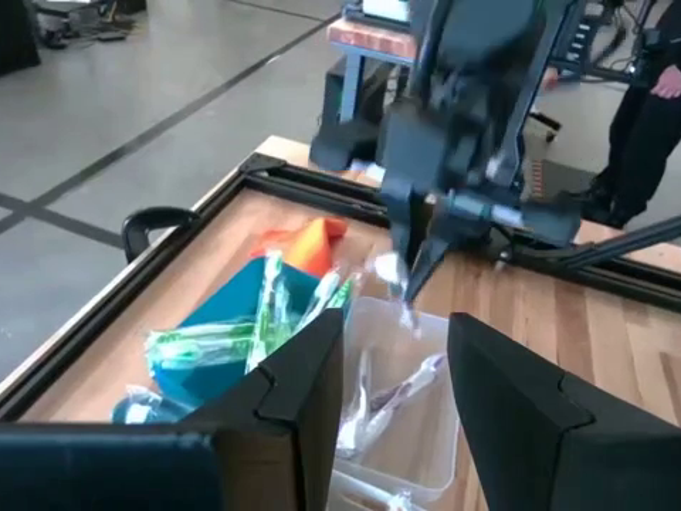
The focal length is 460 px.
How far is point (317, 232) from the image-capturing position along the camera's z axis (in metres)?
0.570

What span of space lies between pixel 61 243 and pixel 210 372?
5.727 ft

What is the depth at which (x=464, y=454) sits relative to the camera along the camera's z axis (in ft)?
1.446

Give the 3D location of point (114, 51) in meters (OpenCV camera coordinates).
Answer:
(-1.685, -1.519, 3.468)

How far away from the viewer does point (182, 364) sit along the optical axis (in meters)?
0.400

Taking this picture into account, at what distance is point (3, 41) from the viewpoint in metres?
2.918

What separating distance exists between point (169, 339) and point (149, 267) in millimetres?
200

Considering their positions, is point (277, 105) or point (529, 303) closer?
point (529, 303)

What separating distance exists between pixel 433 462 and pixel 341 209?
0.406 m

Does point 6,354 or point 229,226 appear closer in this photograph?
point 229,226

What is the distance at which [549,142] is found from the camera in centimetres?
300.9

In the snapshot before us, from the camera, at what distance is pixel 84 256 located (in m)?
1.807

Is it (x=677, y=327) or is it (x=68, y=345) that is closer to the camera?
(x=68, y=345)

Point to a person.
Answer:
[674, 71]

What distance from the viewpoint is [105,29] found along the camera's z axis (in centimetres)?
364.1

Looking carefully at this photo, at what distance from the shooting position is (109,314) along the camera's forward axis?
51.8 centimetres

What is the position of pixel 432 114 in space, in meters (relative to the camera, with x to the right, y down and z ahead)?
(0.051, -0.078, 0.253)

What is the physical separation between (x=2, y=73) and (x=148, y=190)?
1684 millimetres
